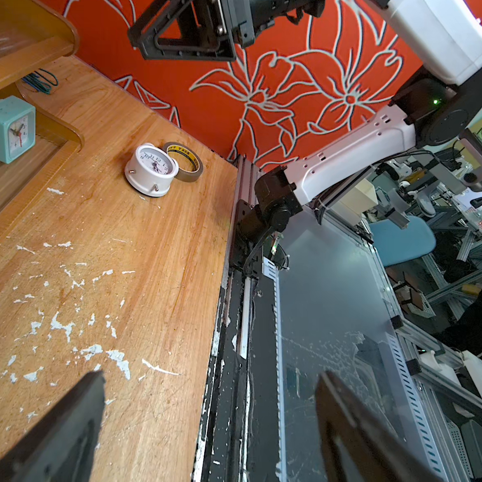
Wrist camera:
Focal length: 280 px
Q1. Where do I need to move, side to side and up and down, to be pointing at the pale-blue clock near (8,117) (mm)? Use a full sentence.
A1. In the plane normal to the approach direction, the tool must move to align with the pale-blue clock near (8,117) by 240mm left and 47mm up.

Q2. If the end effector travels 200mm straight along where it's pointed, does it stop short of the pale-blue clock near (8,117)?
A2. yes

